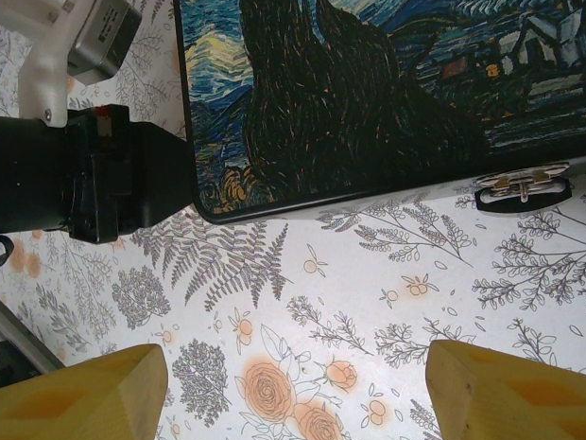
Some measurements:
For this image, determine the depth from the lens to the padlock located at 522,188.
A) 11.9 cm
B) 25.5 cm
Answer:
A
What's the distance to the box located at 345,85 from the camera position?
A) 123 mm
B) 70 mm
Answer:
A
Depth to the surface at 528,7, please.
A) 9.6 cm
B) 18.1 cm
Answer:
A
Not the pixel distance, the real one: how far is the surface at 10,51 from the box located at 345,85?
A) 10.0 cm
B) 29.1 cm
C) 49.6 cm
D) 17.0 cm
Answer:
C
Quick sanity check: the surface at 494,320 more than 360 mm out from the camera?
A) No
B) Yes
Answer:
A
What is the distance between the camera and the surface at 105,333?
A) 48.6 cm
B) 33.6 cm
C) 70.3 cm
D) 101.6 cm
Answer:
B
